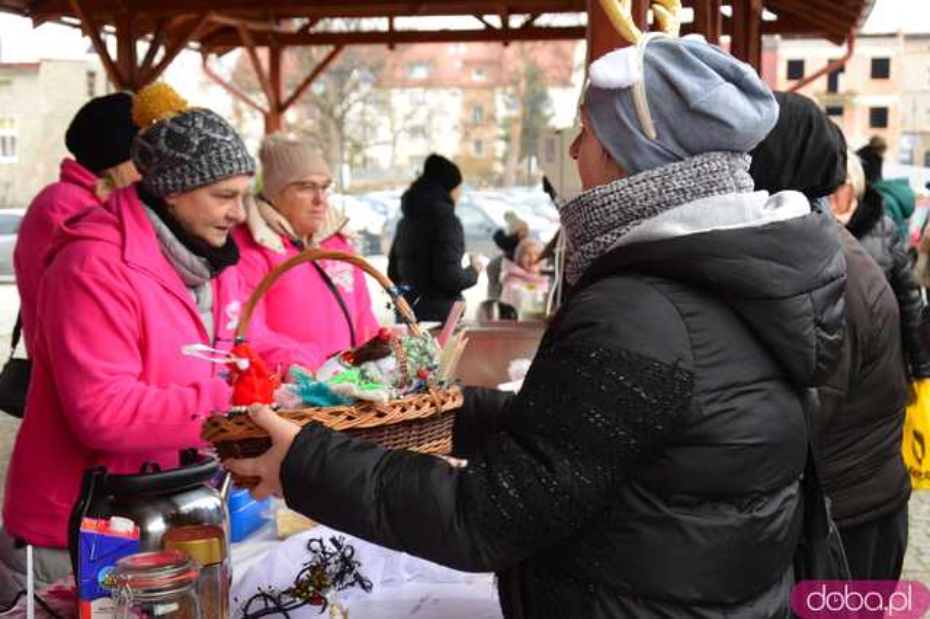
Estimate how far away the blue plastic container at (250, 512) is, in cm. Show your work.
Edge pixels: (237, 488), (237, 543)
Physical size ≈ 11.5 cm
Apparent size = 543 - 488 = 55 px
Focal length ≈ 1130 px
Depth = focal length × physical size / apparent size = 1130 × 11.5 / 55 = 236.3 cm
